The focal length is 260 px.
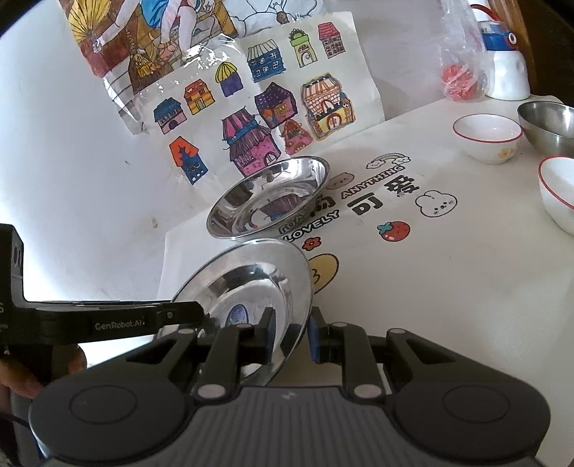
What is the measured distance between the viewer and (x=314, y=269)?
0.785 ft

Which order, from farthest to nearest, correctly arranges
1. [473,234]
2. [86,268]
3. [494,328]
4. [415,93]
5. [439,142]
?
1. [86,268]
2. [415,93]
3. [439,142]
4. [473,234]
5. [494,328]

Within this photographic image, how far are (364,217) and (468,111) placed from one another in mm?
324

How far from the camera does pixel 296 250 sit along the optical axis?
177mm

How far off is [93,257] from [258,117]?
431mm

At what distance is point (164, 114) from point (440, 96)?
524 millimetres

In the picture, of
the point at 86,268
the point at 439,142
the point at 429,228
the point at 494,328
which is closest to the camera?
the point at 494,328

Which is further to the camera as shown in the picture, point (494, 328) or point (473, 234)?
point (473, 234)

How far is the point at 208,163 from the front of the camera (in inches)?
16.39

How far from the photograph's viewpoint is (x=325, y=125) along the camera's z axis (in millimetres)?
418

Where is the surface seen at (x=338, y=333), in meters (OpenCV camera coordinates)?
(0.019, 0.032, 0.098)

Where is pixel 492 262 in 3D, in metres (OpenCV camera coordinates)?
(0.152, 0.010, 0.158)

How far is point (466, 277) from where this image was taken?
162 millimetres

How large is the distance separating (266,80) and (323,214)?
246mm

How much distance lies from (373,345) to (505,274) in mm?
140

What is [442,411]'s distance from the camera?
0.141ft

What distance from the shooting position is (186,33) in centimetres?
28.3

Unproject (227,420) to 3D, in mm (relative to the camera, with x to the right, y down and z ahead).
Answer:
(-13, 35, 46)

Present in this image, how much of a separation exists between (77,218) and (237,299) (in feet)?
1.41

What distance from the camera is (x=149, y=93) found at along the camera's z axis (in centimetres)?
32.3

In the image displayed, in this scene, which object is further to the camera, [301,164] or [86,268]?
[86,268]

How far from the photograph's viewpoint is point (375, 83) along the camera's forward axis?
39.6 cm

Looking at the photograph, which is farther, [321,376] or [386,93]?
[386,93]
